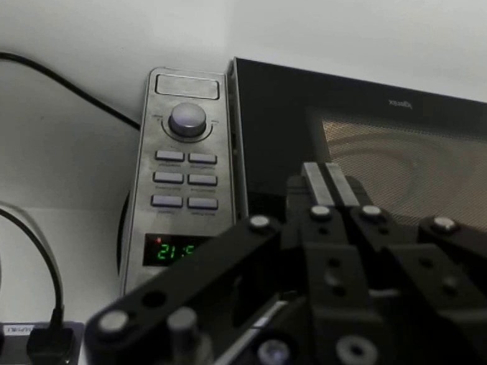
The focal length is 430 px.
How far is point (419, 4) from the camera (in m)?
0.401
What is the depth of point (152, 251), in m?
0.294
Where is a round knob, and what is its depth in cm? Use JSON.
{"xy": [186, 118], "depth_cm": 36.5}
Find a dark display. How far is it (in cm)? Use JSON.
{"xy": [167, 247], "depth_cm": 29.9}
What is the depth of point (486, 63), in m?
0.462
